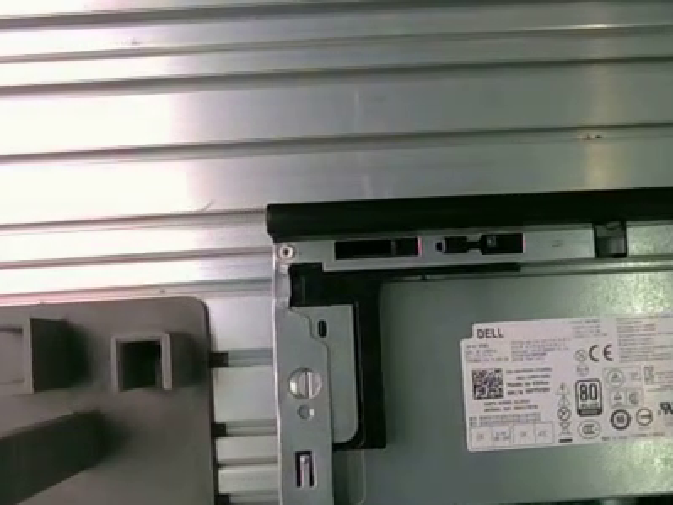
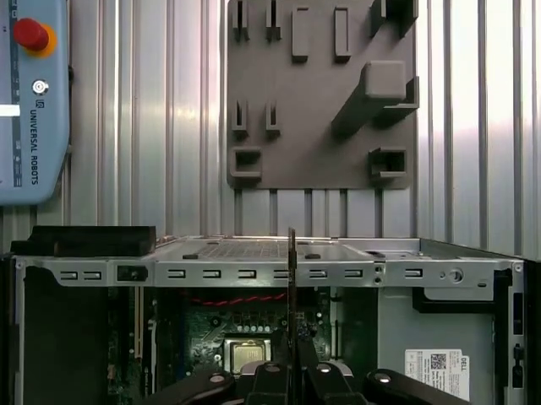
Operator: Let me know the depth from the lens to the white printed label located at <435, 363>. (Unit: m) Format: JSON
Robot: {"estimate_m": 0.221}
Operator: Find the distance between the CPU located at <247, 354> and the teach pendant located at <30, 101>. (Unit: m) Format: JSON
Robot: {"estimate_m": 0.354}
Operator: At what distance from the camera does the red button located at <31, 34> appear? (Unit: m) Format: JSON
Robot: {"estimate_m": 0.330}
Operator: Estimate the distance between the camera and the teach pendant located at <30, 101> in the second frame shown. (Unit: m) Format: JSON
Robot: {"estimate_m": 0.349}
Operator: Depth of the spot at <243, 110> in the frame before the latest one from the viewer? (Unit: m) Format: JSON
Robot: {"estimate_m": 0.395}
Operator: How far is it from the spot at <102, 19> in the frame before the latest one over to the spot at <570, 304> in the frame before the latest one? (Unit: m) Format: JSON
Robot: {"estimate_m": 0.319}
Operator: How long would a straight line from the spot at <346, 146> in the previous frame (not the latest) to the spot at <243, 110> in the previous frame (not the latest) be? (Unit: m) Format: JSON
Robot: {"estimate_m": 0.062}
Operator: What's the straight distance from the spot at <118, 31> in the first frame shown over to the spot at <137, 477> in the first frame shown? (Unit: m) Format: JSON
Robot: {"estimate_m": 0.254}
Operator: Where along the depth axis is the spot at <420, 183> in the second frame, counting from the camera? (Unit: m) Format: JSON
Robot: {"estimate_m": 0.375}
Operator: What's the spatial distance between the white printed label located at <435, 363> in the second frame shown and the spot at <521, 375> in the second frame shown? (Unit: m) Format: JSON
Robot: {"estimate_m": 0.050}
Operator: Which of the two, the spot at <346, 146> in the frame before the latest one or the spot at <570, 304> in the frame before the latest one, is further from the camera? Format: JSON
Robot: {"estimate": "spot at <346, 146> in the frame before the latest one"}
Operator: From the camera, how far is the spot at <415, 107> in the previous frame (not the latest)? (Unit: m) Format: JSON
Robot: {"estimate_m": 0.394}
